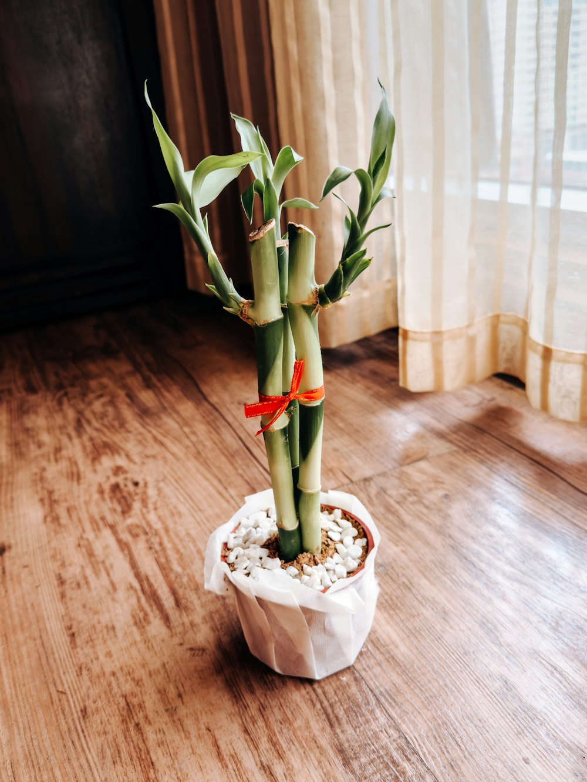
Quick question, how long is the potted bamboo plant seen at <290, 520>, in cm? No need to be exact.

~38 cm

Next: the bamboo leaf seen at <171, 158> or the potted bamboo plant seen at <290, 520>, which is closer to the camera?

the bamboo leaf

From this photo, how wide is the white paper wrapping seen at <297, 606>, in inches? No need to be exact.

~5 in

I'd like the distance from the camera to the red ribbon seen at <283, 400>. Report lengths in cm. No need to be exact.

~67 cm

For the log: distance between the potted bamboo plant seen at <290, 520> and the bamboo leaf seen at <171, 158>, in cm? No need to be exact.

~27 cm

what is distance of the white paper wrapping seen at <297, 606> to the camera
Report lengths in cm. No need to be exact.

~67 cm

